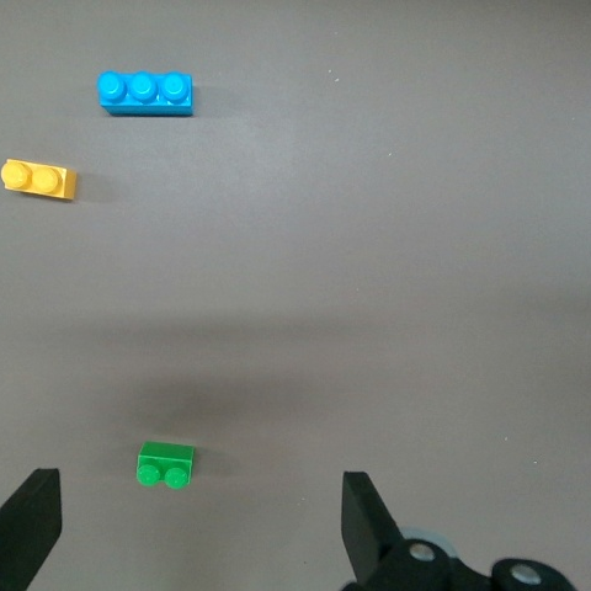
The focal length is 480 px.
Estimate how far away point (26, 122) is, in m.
0.52
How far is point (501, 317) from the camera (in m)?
0.57
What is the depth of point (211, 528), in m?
0.61
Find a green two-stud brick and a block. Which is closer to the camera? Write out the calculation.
Green two-stud brick: at (165, 462), depth ≈ 56.0 cm
Block: at (140, 92), depth ≈ 47.1 cm
Comparison: 47.1 < 56.0
Closer to the camera: block
